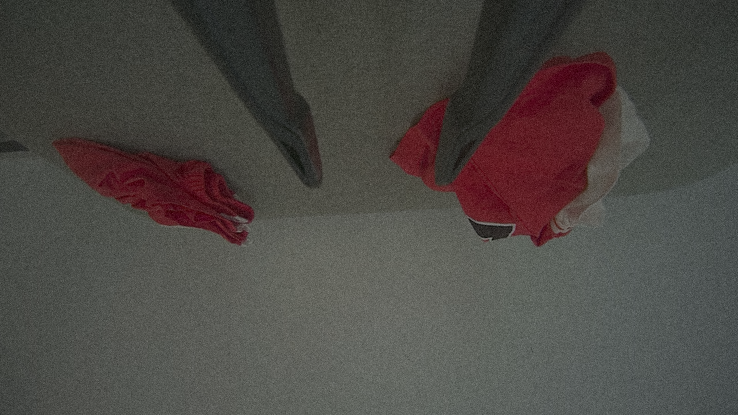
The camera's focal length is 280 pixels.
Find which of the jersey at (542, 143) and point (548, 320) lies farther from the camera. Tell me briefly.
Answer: I'd go with point (548, 320).
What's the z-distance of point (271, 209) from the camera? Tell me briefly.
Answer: Approximately 43.5 cm.
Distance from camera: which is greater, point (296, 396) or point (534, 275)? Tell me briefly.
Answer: Farther: point (534, 275)
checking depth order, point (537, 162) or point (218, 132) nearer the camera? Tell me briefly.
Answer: Point (537, 162) is closer.
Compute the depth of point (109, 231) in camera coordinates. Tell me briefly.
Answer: The camera is 60.2 cm from point (109, 231).
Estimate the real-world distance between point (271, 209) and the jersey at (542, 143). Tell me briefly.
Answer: Around 36.7 cm.
